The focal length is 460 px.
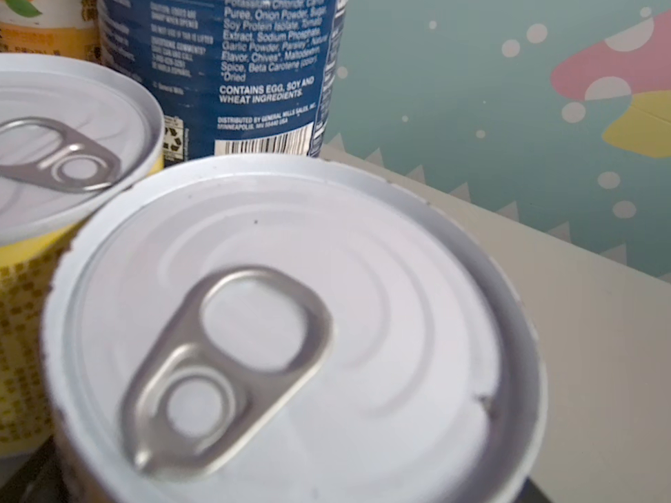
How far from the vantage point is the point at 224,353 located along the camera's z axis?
0.215 feet

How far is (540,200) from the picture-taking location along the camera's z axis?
60.3cm

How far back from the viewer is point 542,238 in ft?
0.701

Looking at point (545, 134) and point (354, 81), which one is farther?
point (354, 81)

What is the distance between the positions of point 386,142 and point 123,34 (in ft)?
1.775

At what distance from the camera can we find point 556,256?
206 mm

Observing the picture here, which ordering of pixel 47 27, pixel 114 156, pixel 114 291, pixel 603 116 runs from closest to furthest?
pixel 114 291 < pixel 114 156 < pixel 47 27 < pixel 603 116

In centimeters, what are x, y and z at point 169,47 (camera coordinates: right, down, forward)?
(-4.6, -5.3, 11.8)

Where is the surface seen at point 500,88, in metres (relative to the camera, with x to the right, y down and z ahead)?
(0.185, -0.178, 0.547)

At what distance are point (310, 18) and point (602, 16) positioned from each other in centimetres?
46.7

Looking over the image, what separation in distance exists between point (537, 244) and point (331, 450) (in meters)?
0.173

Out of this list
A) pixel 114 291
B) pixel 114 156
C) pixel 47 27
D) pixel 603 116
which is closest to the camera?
pixel 114 291

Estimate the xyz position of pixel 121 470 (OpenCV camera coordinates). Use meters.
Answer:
(-0.024, 0.023, 0.052)

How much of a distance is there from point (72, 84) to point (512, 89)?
1.725 feet

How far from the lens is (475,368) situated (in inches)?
2.97

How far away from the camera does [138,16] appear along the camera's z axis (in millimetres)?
115

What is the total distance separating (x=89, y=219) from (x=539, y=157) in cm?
57.7

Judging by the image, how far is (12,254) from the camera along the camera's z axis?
0.072 meters

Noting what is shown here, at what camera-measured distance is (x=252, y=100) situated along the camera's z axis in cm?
13.3

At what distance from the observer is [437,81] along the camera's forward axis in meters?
0.569

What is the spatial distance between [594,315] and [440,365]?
5.26 inches

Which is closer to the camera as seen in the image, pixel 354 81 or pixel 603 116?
pixel 603 116

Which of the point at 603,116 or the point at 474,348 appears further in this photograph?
the point at 603,116
